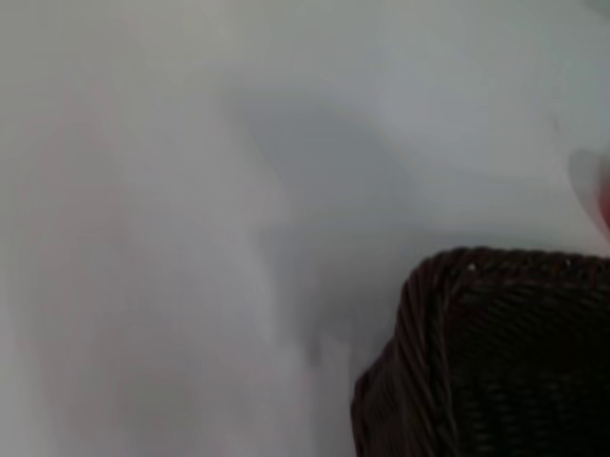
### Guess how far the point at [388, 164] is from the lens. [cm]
The distance from the camera to the point at [388, 164] is 34.8 cm.

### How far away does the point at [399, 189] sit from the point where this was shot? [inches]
The camera is separated from the point at [399, 189] by 13.5 in.

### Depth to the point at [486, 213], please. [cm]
The z-distance from the camera to the point at [486, 213] is 36.0 cm.

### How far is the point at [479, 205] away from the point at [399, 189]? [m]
A string stretched from the point at [479, 205] to the point at [399, 189] would measure 0.056 m.

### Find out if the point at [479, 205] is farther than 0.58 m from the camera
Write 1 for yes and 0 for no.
0

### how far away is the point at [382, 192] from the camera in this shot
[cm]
The distance between the lens and the point at [382, 192] is 33.7 cm.

